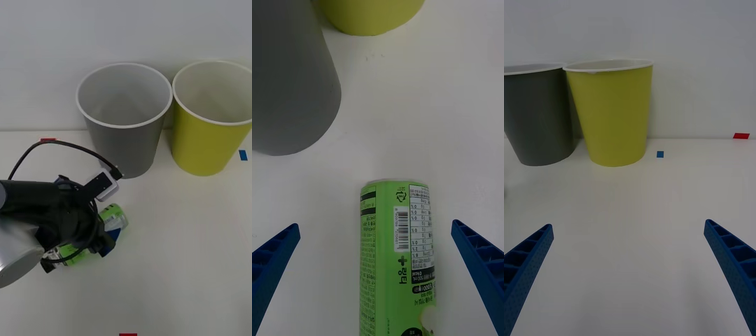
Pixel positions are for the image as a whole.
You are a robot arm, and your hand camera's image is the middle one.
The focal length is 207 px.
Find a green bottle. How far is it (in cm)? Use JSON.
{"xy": [396, 252], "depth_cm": 15.3}
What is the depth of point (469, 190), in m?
0.209
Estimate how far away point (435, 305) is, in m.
0.157
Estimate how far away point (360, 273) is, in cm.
17.3
